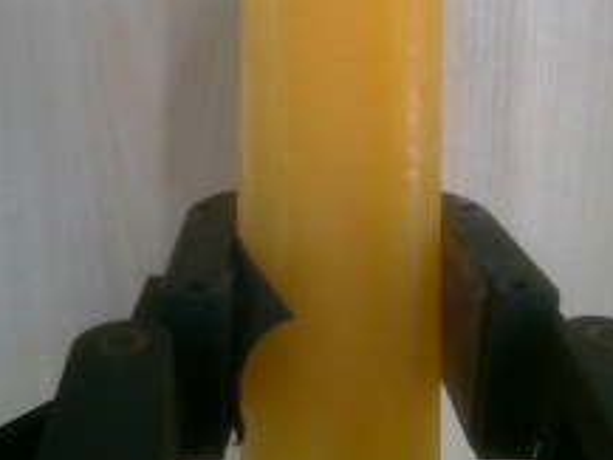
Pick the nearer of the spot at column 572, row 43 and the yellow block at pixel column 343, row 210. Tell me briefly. Closer: the yellow block at pixel column 343, row 210
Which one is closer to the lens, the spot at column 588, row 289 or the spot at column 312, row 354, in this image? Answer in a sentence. The nearer one is the spot at column 312, row 354.
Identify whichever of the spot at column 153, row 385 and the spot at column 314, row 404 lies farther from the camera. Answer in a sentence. It's the spot at column 314, row 404.
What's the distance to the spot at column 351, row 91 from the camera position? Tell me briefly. Around 8.4 centimeters.
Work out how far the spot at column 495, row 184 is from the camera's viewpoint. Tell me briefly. 16.6 centimeters, roughly.
